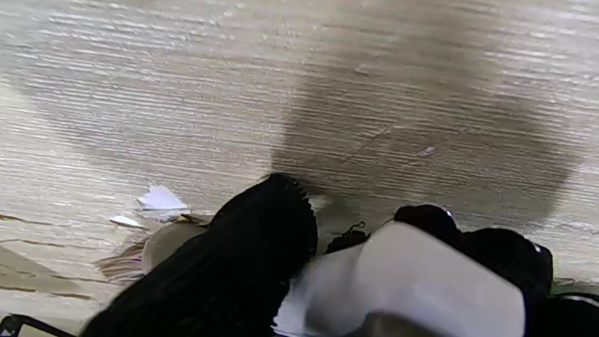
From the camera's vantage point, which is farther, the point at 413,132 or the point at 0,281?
the point at 0,281

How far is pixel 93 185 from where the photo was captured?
0.416 feet

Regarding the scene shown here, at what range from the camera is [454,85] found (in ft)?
0.242

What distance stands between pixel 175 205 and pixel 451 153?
0.262 ft

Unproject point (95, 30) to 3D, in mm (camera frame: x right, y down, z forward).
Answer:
(-33, -22, 77)

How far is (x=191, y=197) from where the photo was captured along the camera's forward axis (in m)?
0.125

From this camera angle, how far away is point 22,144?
11.3 cm

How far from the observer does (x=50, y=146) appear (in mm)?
112

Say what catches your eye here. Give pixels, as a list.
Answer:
- brush (400, 295)

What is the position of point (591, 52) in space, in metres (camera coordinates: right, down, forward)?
(0.044, -0.018, 0.064)

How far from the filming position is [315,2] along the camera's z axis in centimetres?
6.5

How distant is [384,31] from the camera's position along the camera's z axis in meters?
0.067

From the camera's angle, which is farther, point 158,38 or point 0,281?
point 0,281

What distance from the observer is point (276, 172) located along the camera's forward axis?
0.350 feet

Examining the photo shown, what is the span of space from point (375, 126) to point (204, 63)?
0.109ft

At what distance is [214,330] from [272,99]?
0.137 feet

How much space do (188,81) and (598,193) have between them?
3.60 inches

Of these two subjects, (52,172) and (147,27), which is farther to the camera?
(52,172)
